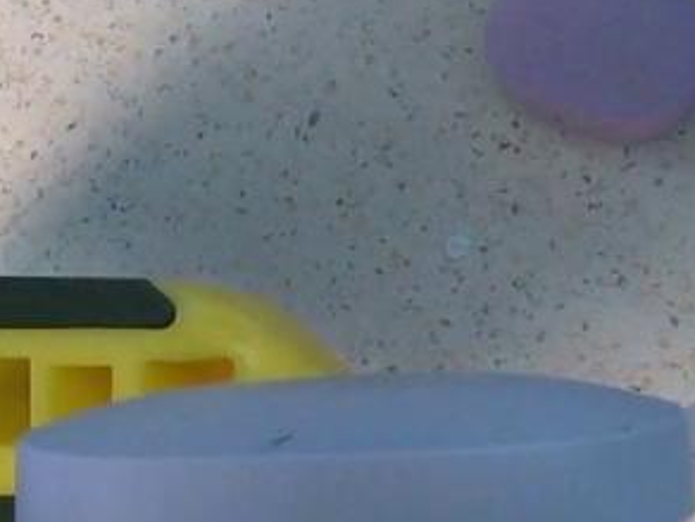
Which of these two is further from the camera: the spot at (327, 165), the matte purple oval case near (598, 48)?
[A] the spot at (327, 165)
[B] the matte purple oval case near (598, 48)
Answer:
A
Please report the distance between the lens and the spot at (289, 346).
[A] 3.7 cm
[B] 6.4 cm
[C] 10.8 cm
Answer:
C
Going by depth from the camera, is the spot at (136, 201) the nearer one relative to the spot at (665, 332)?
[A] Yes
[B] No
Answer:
B
